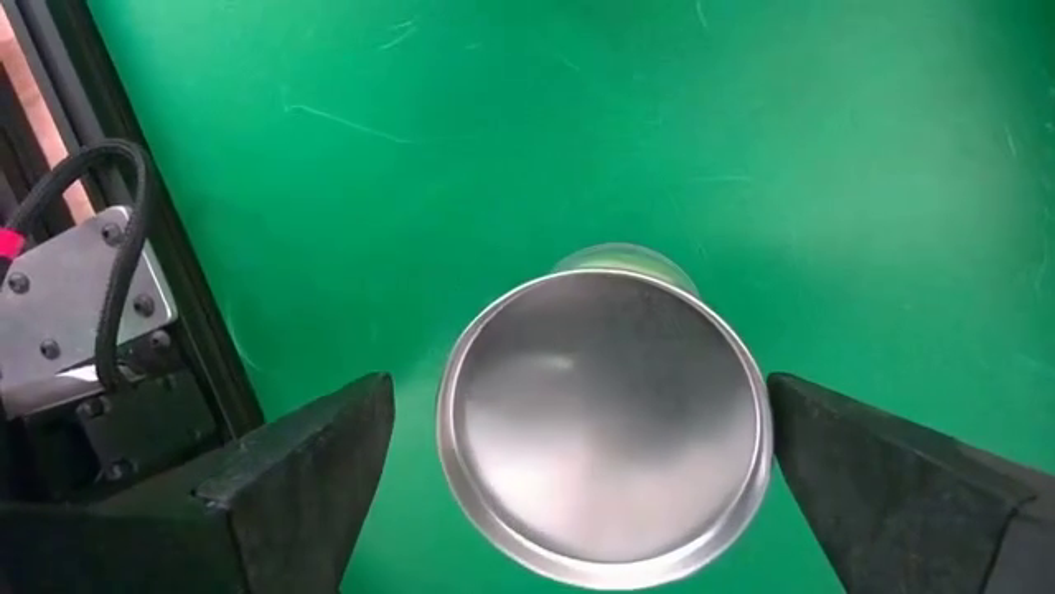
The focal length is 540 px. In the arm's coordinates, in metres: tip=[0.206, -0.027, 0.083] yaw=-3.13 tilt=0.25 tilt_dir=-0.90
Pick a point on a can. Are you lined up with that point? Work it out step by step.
Can: pixel (602, 424)
Spot straight below the gripper: (585, 375)
Offset right in the image ≈ 0.004 m
Offset up in the image ≈ -0.012 m
Image right, in the arm's axes = (cos(yaw), sin(yaw)) = (cos(-3.13), sin(-3.13)) = (-1.000, -0.012)
Image up, in the arm's axes = (-sin(yaw), cos(yaw)) = (0.012, -1.000)
Move = offset right × image right + offset up × image up = 0.004 × (-1.000, -0.012) + (-0.012) × (0.012, -1.000) = (-0.004, 0.012) m
New position = tip + move = (0.206, -0.027) + (-0.004, 0.012) = (0.202, -0.015) m
Length of the move = √((-0.004)² + 0.012²) = 0.013 m
Lined up (within 0.02 m)? 0.013 < 0.02, so yes
